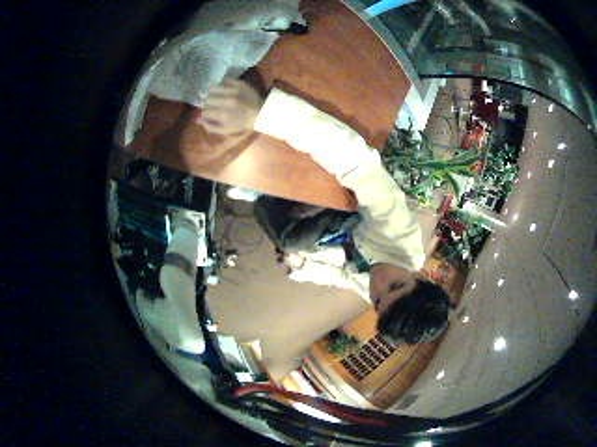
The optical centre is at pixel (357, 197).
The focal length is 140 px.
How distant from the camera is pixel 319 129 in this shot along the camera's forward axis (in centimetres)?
26.9

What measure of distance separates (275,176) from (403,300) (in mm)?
407

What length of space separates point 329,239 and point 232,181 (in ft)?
1.819

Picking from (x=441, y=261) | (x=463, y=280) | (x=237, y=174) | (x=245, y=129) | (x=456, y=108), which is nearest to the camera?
(x=245, y=129)

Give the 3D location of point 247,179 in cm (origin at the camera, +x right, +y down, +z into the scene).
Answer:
(-25.6, -3.9, 26.8)

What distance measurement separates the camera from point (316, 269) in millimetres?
679

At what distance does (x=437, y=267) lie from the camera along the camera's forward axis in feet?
17.852

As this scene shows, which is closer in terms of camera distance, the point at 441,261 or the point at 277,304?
the point at 277,304

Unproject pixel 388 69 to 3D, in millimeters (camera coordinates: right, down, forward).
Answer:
(111, -458, 386)

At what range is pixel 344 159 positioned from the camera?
1.112 ft

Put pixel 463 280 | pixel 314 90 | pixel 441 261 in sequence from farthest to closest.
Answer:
pixel 441 261
pixel 463 280
pixel 314 90

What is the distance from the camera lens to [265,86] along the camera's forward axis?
212mm

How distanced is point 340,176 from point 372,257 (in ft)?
1.053

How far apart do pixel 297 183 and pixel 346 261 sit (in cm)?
56.0

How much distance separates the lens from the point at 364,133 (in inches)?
17.20

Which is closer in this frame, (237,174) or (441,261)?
(237,174)

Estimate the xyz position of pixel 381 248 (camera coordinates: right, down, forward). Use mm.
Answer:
(82, 183, 473)

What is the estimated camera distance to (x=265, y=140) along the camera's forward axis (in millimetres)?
267

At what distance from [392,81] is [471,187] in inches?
168.29

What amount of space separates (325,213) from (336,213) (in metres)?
0.062

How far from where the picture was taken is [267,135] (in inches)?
10.42

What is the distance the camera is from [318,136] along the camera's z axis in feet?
0.902

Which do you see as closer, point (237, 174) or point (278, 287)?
point (237, 174)
